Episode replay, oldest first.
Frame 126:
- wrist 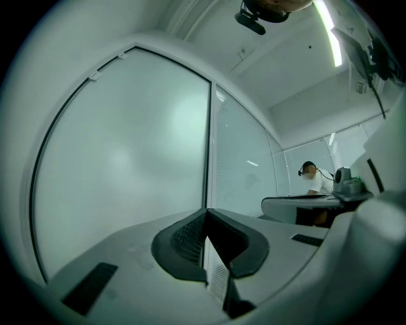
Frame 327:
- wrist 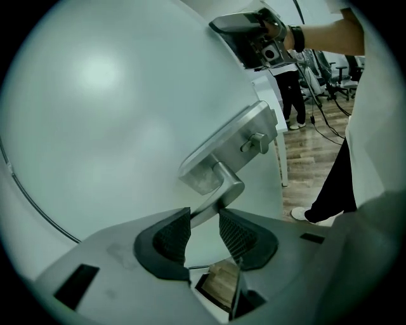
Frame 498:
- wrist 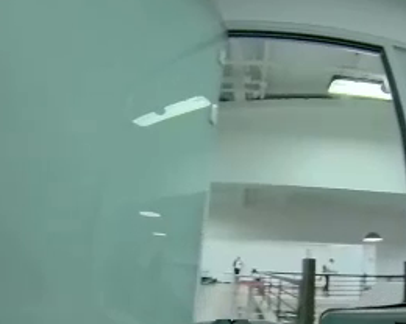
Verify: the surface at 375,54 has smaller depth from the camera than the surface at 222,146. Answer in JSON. {"estimate": true}
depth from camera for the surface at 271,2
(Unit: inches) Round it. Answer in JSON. {"estimate_in": 57}
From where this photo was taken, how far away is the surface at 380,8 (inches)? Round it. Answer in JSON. {"estimate_in": 53}
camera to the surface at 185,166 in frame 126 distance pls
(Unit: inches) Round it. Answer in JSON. {"estimate_in": 19}
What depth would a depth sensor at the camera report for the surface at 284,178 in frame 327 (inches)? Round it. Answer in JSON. {"estimate_in": 29}
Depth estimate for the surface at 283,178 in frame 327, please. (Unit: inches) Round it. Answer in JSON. {"estimate_in": 29}
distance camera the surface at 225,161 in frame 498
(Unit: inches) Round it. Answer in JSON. {"estimate_in": 109}
